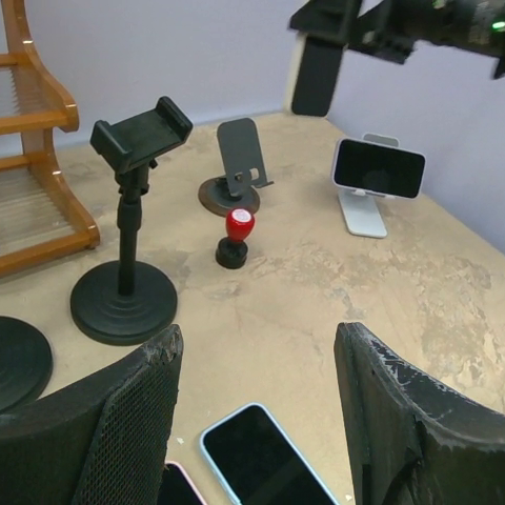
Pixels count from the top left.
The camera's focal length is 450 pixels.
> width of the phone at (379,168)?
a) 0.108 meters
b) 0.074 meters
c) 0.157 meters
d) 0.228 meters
b
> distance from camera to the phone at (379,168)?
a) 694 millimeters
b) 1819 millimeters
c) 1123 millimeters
a
